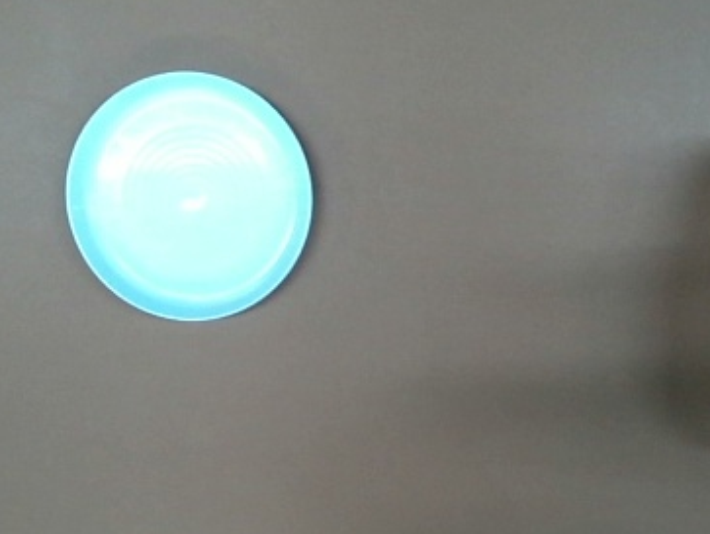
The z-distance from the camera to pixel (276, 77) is 583 mm.
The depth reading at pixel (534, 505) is 612 mm.
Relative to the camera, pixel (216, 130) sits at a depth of 580 mm.
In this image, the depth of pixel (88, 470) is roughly 611 mm.
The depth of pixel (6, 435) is 609 mm.
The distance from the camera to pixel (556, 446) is 608 mm.
